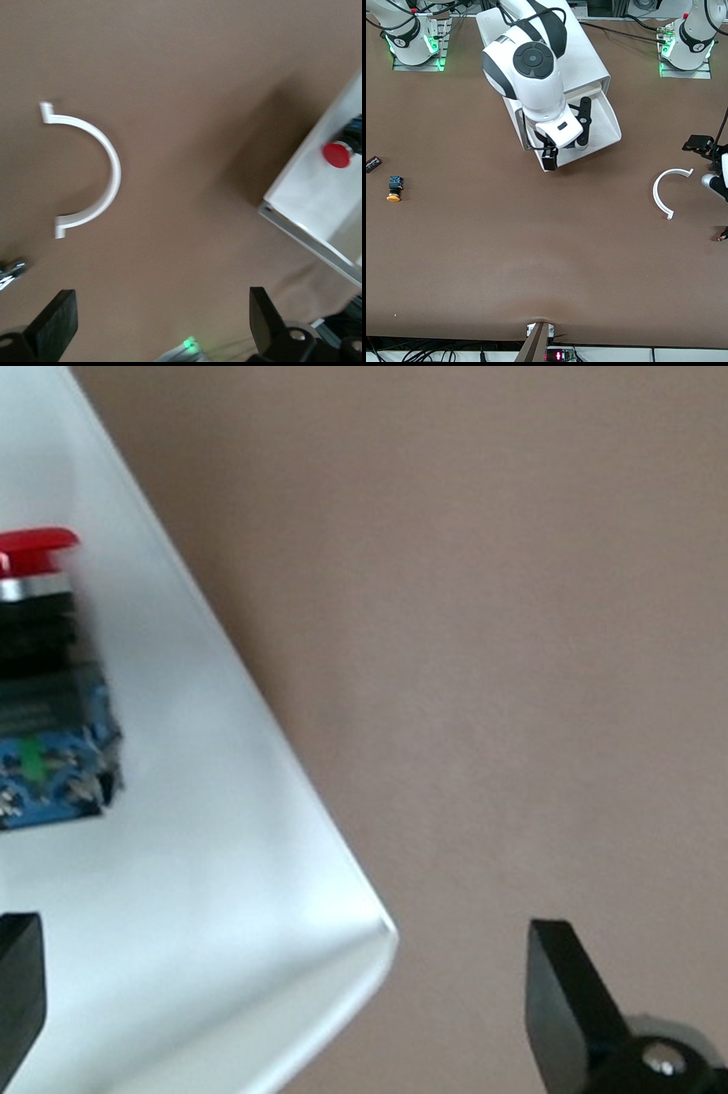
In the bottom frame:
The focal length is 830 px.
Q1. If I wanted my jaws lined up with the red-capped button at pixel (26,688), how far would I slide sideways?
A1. left 7.4 centimetres

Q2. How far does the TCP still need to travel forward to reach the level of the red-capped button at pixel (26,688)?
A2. 6.1 centimetres

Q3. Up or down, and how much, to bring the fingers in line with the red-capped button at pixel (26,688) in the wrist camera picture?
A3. up 4.0 centimetres

